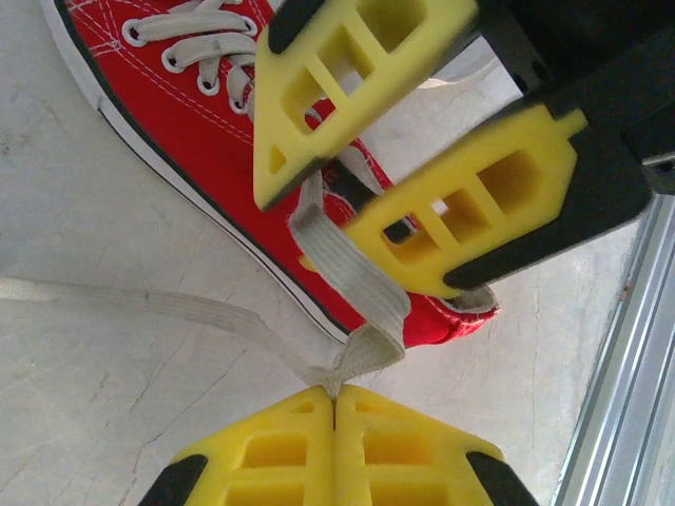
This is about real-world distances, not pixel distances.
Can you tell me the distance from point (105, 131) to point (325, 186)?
10.6 centimetres

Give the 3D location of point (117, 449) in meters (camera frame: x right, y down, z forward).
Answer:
(-0.090, 0.082, 0.173)

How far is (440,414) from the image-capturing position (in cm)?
23.5

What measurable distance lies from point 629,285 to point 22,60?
0.397 meters

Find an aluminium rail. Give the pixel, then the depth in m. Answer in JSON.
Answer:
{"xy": [622, 368], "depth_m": 0.294}

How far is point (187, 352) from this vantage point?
0.188 m

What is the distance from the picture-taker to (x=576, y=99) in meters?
0.068

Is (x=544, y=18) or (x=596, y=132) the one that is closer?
(x=596, y=132)

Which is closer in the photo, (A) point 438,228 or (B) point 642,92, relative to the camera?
(B) point 642,92

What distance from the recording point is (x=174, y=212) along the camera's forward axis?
19.3 cm

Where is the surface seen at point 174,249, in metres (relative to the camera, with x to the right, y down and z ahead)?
(-0.073, -0.002, 0.192)

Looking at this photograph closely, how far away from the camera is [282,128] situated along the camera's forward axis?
89mm

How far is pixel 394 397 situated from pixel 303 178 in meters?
0.166

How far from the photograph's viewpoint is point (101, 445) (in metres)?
0.171

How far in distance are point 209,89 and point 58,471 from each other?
16.7cm

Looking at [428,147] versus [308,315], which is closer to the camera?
[308,315]

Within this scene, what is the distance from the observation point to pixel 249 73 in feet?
0.540

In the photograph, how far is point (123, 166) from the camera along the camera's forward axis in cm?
18.7
